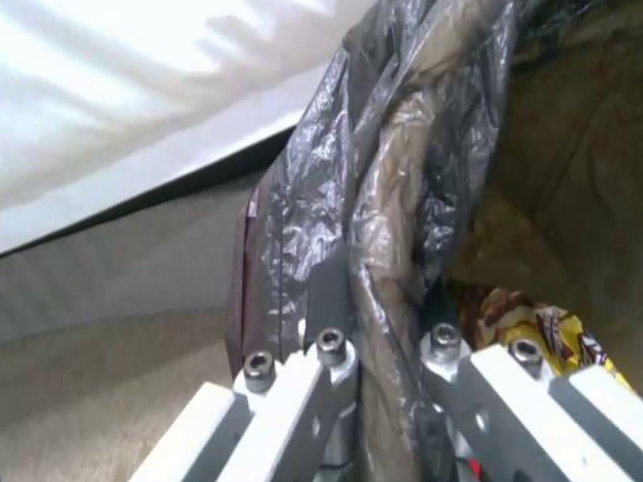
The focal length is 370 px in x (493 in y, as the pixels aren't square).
The distance from the camera to the spot at pixel (x=109, y=265) comes out to 0.543 meters.
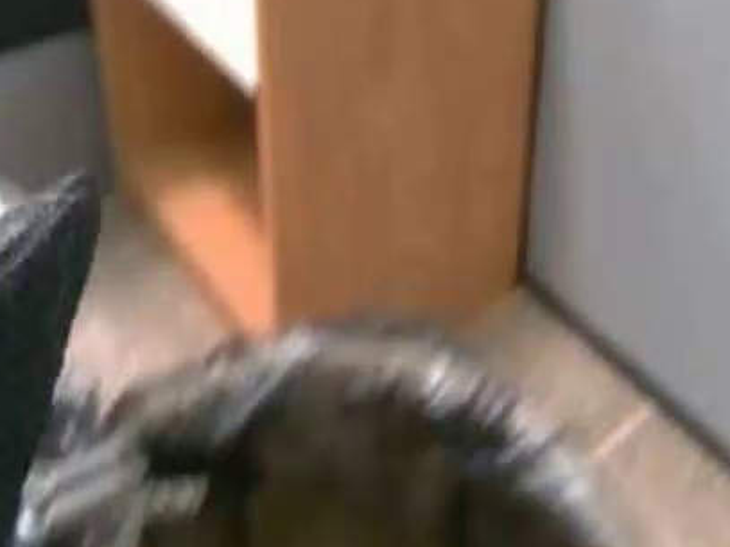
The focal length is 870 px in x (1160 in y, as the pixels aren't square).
The distance from the camera to the spot at pixel (x=153, y=221) comes out to 1.031 meters.
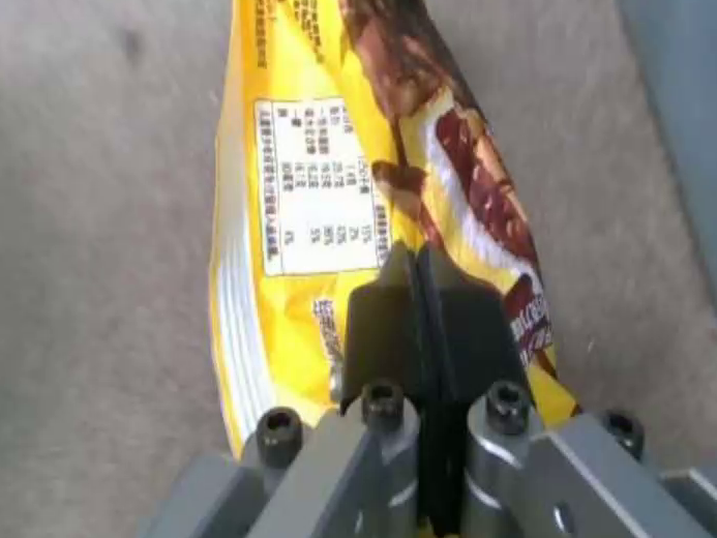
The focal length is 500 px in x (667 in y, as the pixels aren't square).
The distance from the camera to the spot at pixel (x=27, y=25) comes out to 0.293 meters.
